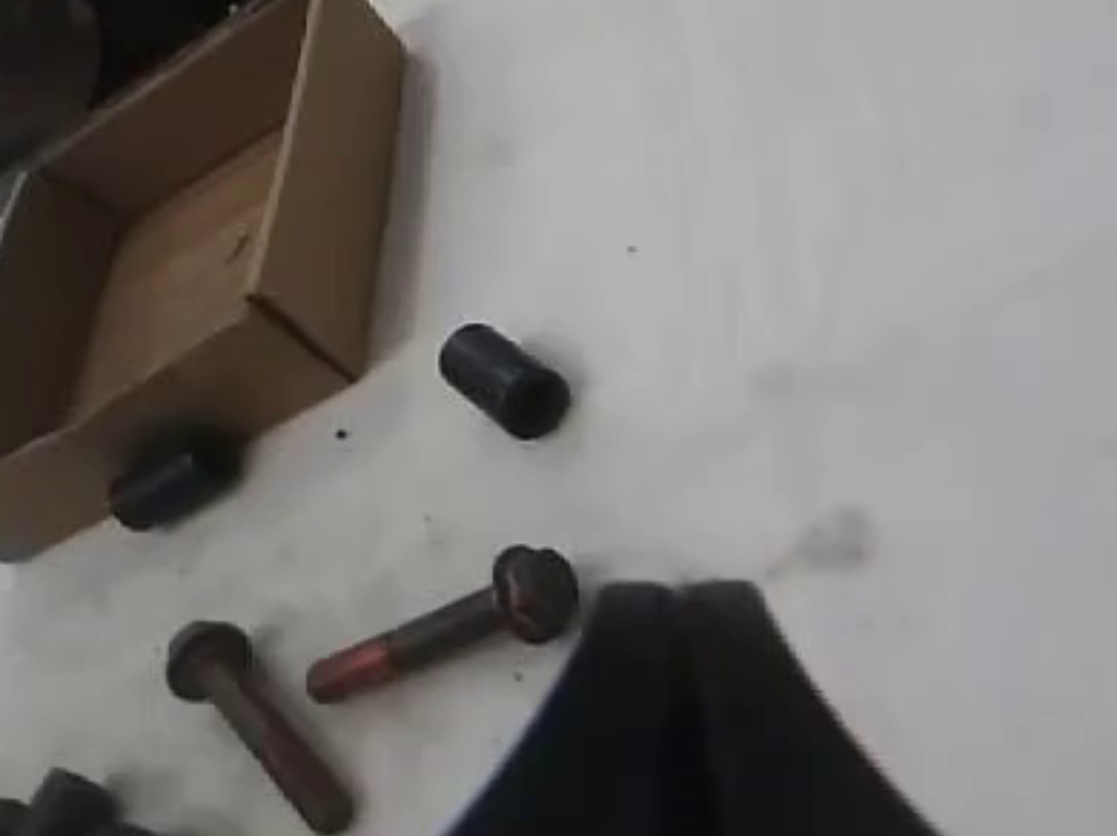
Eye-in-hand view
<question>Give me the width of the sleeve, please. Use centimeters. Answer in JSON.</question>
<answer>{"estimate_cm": 1.7}</answer>
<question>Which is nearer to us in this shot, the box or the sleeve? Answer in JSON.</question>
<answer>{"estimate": "sleeve"}</answer>
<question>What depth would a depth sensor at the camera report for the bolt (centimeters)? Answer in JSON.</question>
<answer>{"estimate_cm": 29.7}</answer>
